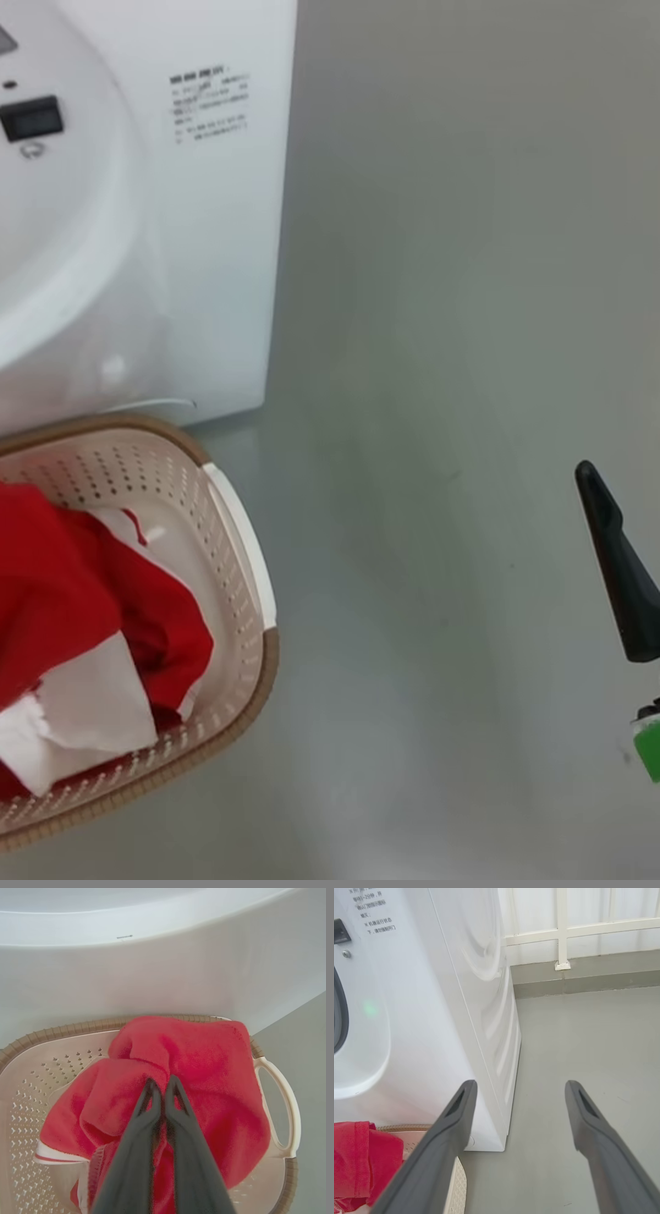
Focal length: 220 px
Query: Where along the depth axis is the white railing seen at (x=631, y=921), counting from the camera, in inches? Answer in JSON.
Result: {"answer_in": 36.7}
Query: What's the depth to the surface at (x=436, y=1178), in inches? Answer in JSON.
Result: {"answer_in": 2.4}
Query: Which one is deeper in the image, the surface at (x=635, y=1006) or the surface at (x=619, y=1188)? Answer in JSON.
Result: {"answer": "surface at (x=635, y=1006)"}
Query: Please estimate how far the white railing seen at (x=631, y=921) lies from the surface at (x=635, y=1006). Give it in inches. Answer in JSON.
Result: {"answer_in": 14.9}
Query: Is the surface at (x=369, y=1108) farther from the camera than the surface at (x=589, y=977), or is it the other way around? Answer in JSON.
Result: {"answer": "surface at (x=589, y=977)"}
